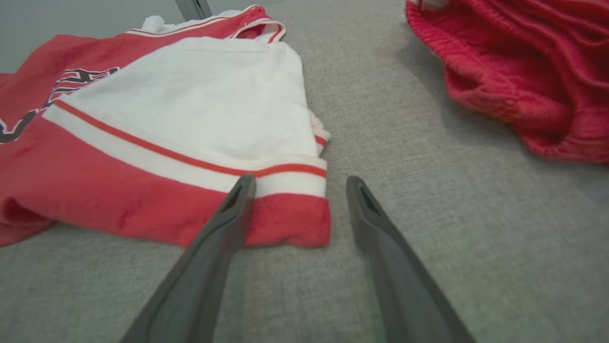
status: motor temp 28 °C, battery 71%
Input: Range to the white sleeve at pixel (190, 95)?
Output: 13.7 cm
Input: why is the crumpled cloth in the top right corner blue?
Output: it's not blue, it's red
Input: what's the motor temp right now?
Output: 28 °C
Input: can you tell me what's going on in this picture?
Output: a red and white garment with striped trim is spread out on the left, and a bunched-up red cloth sits at the top right. two dark gripper fingers reach in from the bottom, and they don't seem to be holding anything.
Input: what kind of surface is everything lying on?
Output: it's a flat, plain grey surface.
Input: Does point (410, 69) fall at a range of less than 8 cm from the camera? Yes or no?
Output: no
